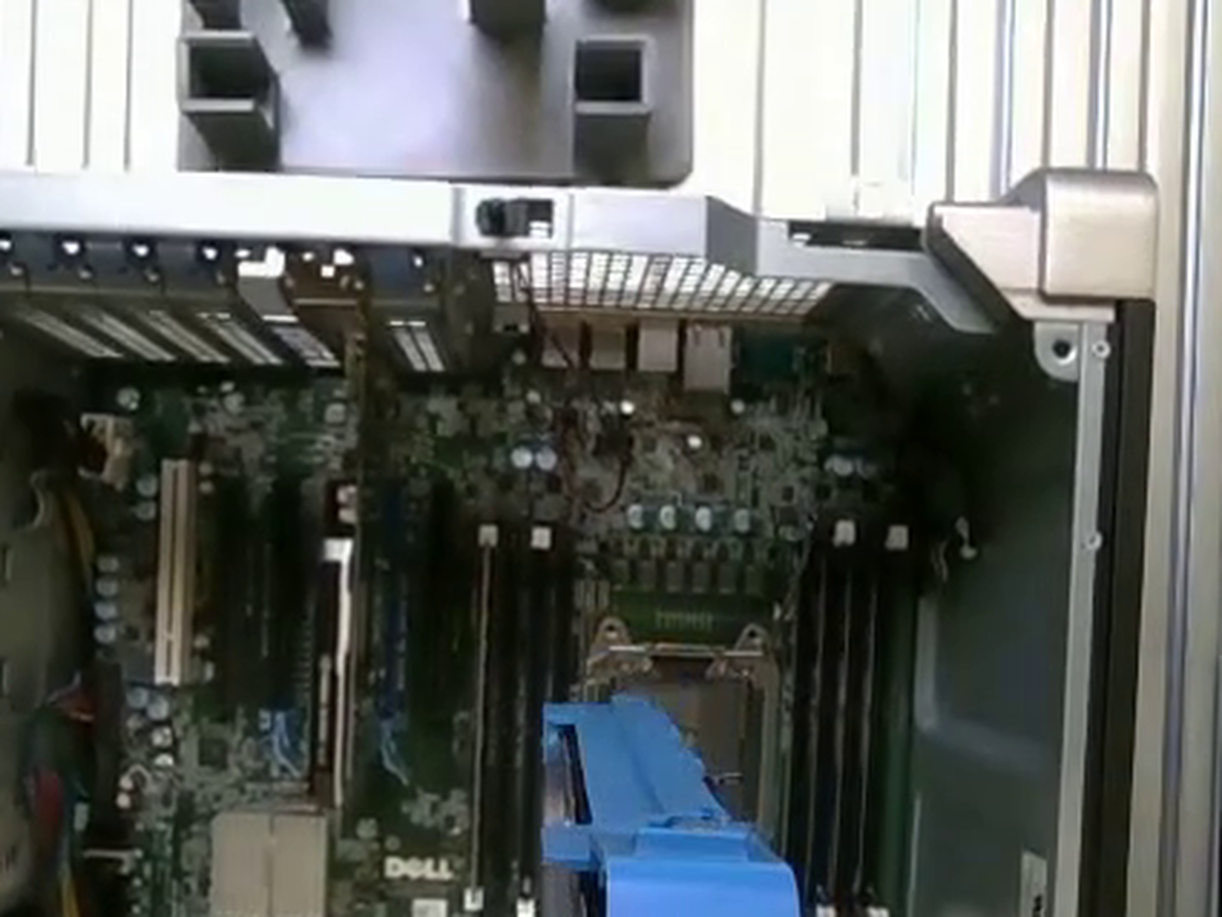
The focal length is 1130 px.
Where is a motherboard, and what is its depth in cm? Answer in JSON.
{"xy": [357, 564], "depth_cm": 37.2}
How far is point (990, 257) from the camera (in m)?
0.29
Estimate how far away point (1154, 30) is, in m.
0.46
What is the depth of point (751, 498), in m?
0.44
